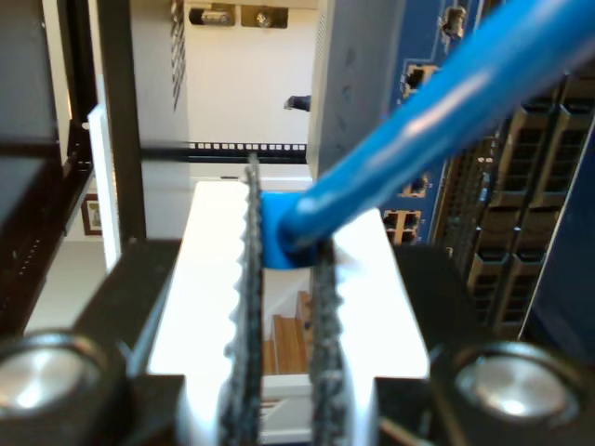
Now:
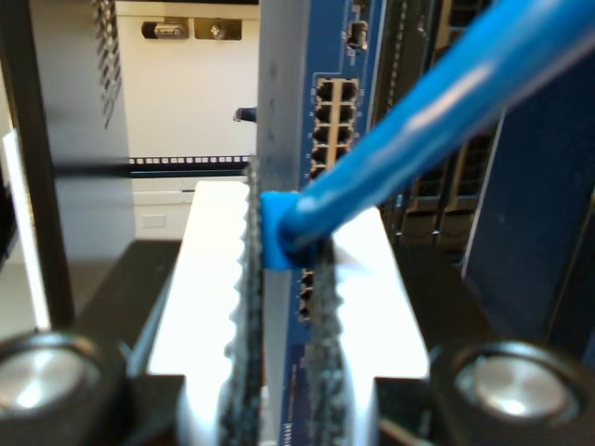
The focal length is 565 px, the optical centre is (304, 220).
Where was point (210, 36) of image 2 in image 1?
[256, 24]
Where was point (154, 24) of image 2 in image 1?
[201, 11]
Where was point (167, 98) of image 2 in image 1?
[212, 85]
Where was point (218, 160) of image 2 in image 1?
[268, 147]
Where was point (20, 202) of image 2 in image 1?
[103, 181]
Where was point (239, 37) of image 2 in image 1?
[285, 26]
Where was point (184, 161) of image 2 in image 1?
[235, 147]
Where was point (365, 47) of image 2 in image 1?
[461, 34]
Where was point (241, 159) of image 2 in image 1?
[291, 147]
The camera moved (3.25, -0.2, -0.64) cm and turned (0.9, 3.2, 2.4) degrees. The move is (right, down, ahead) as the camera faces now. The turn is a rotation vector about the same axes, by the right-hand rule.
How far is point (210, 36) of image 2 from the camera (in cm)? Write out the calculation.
Same point in image 1: (256, 24)
Lens distortion: small
Without the rotation = (256, 24) rotated by (-0.9, -3.2, -2.4) degrees = (216, 35)
Shift in x = 216 - 210 = 6 px, too small to triangulate
Estimated depth ≈ 302.1 cm
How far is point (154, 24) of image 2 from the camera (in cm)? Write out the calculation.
Same point in image 1: (201, 11)
Lens distortion: small
Without the rotation = (201, 11) rotated by (-0.9, -3.2, -2.4) degrees = (160, 24)
Shift in x = 160 - 154 = 6 px, too small to triangulate
Estimated depth ≈ 292.1 cm
